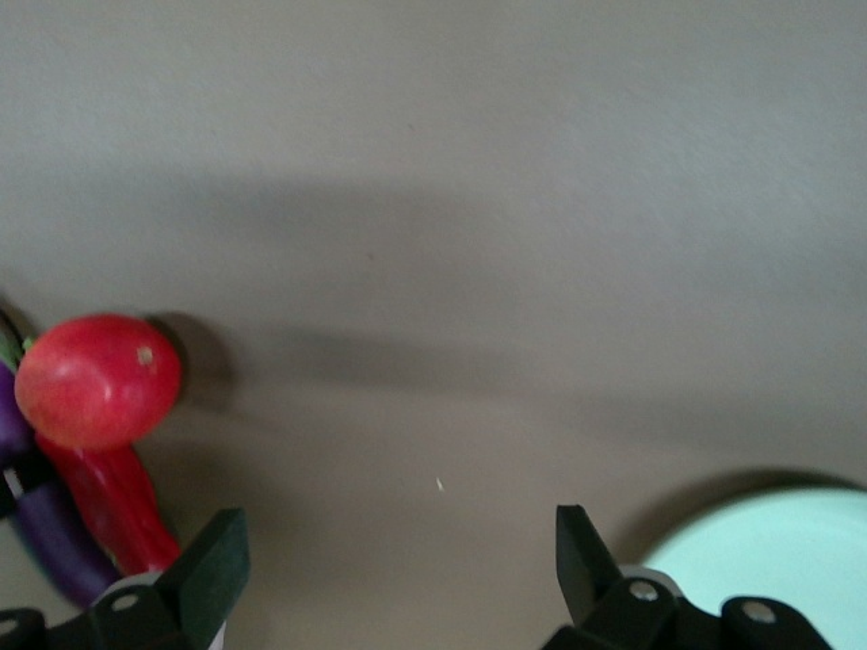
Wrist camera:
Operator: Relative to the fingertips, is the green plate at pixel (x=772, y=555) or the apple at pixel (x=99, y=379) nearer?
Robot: The apple
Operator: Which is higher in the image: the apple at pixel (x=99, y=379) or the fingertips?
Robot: The apple at pixel (x=99, y=379)
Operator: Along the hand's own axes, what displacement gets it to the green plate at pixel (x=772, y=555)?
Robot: Right by 21.5 cm; down by 9.5 cm; forward by 13.8 cm
